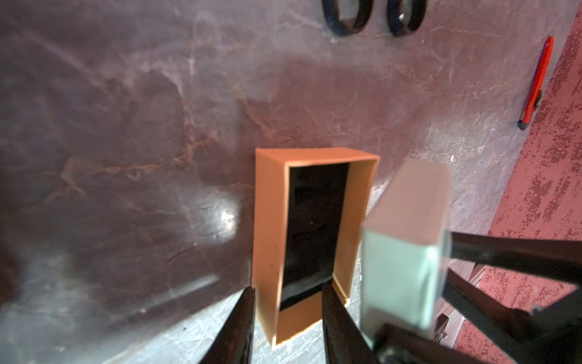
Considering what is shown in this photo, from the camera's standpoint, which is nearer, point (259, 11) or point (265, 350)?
point (259, 11)

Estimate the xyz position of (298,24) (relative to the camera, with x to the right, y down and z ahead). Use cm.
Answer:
(0.4, -5.7, 7.9)

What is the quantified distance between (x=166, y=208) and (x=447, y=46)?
19.0 centimetres

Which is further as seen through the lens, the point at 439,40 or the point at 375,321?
the point at 439,40

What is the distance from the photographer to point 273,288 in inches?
3.32

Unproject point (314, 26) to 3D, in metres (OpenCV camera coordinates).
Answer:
(0.010, -0.059, 0.083)

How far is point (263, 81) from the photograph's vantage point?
7.8 cm

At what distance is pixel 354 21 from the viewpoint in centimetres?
9.3

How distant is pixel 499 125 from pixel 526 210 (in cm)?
31.8

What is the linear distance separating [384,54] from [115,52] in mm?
116

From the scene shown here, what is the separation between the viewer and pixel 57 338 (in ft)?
0.217

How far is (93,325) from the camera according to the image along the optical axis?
71mm

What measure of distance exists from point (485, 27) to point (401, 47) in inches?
4.28

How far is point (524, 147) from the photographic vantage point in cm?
41.1

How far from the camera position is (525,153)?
1.348 ft

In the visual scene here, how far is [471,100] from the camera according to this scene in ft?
0.603

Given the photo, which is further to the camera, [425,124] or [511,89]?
[511,89]
